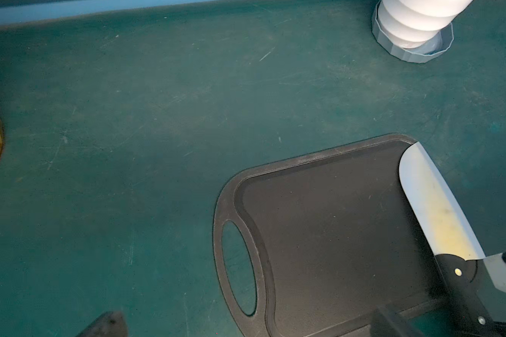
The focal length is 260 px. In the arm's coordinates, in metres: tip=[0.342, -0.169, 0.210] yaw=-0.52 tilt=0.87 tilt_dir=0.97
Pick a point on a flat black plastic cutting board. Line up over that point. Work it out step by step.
Flat black plastic cutting board: at (332, 237)
Spot straight below the gripper: (231, 287)
Gap right in the picture ≈ 0.116 m
Gap up in the picture ≈ 0.049 m
Picture right, in the arm's axes = (cos(yaw), sin(yaw)) = (cos(-0.52), sin(-0.52)) = (0.868, -0.497)
Picture up, in the arm's axes = (-sin(yaw), cos(yaw)) = (0.497, 0.868)
Move = gap right × picture right + gap up × picture up = 0.116 × (0.868, -0.497) + 0.049 × (0.497, 0.868) = (0.125, -0.015) m
Target = tip + move = (0.342, -0.169) + (0.125, -0.015) = (0.467, -0.184) m
Distance to move = √(0.125² + (-0.015)²) = 0.126 m
Lined up to begin with (within 0.02 m)? 0.126 ≥ 0.02, so no
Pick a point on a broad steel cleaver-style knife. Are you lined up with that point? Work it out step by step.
Broad steel cleaver-style knife: at (435, 206)
Spot straight below the gripper: (231, 287)
Gap right in the picture ≈ 0.248 m
Gap up in the picture ≈ 0.084 m
Picture right, in the arm's axes = (cos(yaw), sin(yaw)) = (cos(-0.52), sin(-0.52)) = (0.868, -0.497)
Picture up, in the arm's axes = (-sin(yaw), cos(yaw)) = (0.497, 0.868)
Move = gap right × picture right + gap up × picture up = 0.248 × (0.868, -0.497) + 0.084 × (0.497, 0.868) = (0.257, -0.050) m
Target = tip + move = (0.342, -0.169) + (0.257, -0.050) = (0.599, -0.219) m
Distance to move = √(0.257² + (-0.050)²) = 0.262 m
Lined up (within 0.02 m)? 0.262 ≥ 0.02, so no
